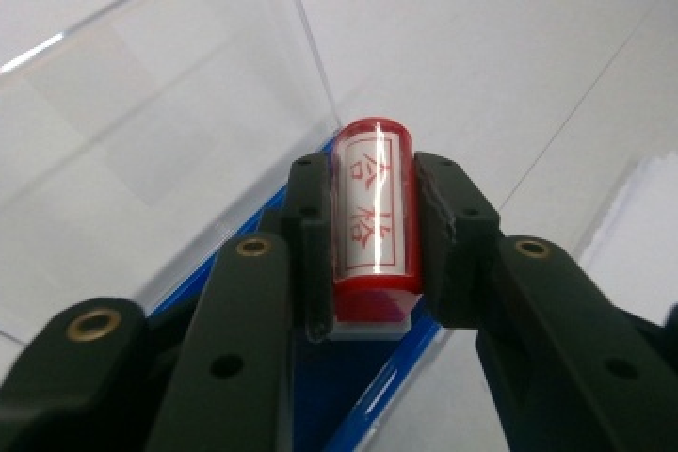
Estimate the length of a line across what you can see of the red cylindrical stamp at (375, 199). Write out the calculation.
Actual size ≈ 5.4 cm
Opposite edges: (373, 117), (378, 321)
Size in the image = √((378 - 373)² + (321 - 117)²) = 204 px
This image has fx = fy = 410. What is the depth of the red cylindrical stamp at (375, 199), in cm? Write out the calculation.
Depth = focal length · actual size / size in the image = 410 · 5.4 / 204 = 10.9 cm
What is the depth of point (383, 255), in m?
0.096
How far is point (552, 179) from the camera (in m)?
0.193
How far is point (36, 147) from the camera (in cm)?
19.3
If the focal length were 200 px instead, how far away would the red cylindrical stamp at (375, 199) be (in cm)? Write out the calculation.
Depth = focal length · actual size / size in the image = 200 · 5.4 / 204 = 5.3 cm
